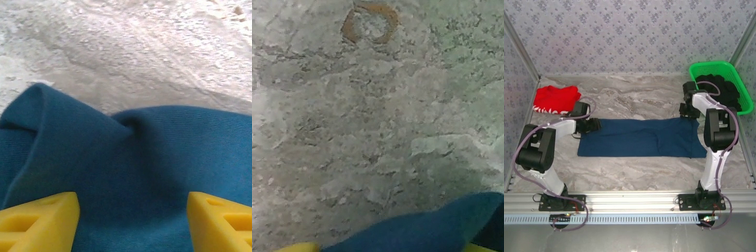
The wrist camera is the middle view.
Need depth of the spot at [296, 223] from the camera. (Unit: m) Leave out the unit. 0.104
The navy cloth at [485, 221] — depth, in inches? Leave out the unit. 3.6
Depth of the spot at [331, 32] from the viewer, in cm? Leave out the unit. 9.5
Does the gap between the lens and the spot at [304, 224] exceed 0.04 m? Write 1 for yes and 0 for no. 1
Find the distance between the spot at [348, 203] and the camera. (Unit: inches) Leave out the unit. 4.1
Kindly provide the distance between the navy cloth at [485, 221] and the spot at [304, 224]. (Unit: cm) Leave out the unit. 4.8
